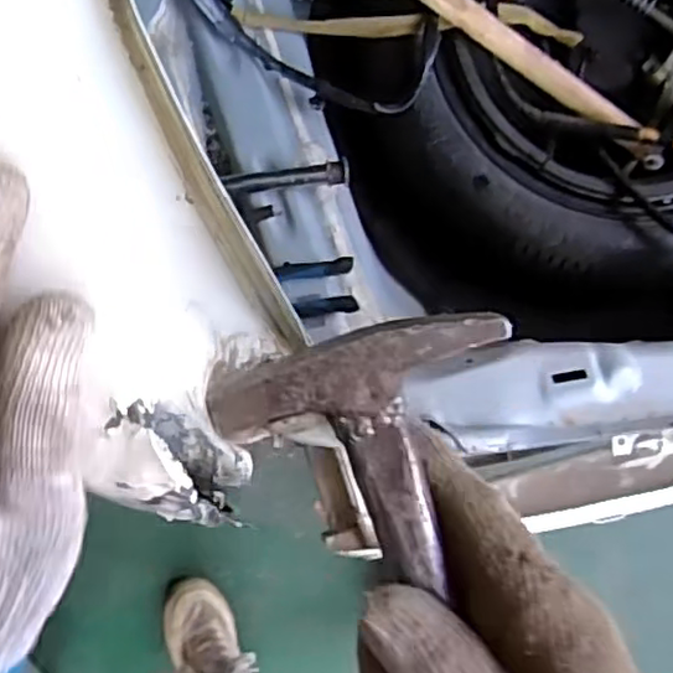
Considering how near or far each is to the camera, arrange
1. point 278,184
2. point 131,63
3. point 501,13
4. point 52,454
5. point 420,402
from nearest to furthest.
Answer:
1. point 52,454
2. point 131,63
3. point 420,402
4. point 278,184
5. point 501,13

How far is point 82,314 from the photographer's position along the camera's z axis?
0.807 ft

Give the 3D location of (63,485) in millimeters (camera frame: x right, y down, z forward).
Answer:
(-89, 48, 248)

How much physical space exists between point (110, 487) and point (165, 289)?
0.258ft

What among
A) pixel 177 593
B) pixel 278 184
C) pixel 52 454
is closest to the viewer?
pixel 52 454

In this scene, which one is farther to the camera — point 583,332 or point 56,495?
point 583,332

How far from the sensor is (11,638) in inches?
10.07

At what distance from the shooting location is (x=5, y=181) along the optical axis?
0.797 ft

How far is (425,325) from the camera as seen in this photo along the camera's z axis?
0.812 ft

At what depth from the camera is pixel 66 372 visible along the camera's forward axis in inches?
9.68

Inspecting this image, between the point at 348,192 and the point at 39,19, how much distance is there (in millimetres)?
577

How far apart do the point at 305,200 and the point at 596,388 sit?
1.190 ft

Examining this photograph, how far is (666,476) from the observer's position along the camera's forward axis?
2.748 feet

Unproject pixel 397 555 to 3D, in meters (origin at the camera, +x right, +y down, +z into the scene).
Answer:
(0.019, 0.073, 0.264)

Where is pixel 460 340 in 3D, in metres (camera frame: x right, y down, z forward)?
(0.038, 0.001, 0.250)

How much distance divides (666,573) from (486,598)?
1421mm

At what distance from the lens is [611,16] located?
96.0 cm

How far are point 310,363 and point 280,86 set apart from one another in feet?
2.186

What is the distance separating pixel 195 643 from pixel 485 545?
1.022m

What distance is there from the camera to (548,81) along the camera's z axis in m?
0.871

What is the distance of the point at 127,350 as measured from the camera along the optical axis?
0.991ft

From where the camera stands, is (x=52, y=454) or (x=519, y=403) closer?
(x=52, y=454)

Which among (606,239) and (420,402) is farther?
(606,239)
